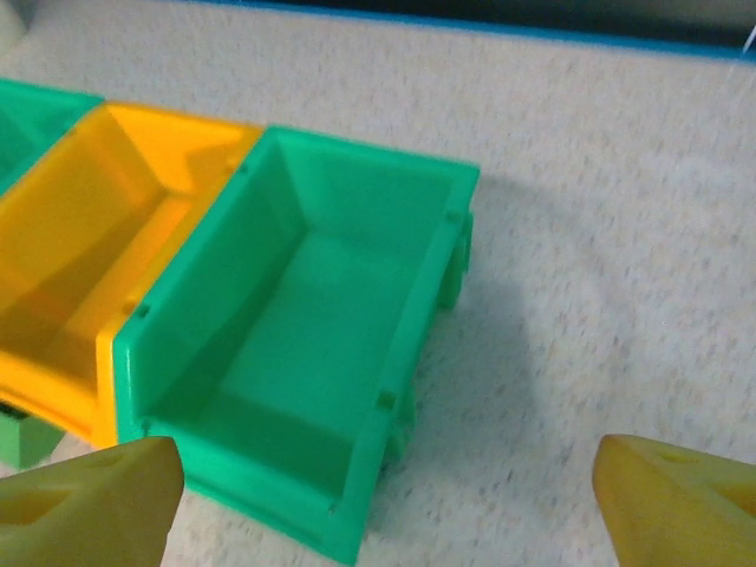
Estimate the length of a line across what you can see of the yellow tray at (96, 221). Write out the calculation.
Physical span ≈ 17.8 cm
Edges: (18, 406), (157, 110)
Apparent span = √((157 - 18)² + (406 - 110)²) = 327 px
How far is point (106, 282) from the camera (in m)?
0.303
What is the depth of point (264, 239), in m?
0.263
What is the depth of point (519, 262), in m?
0.284
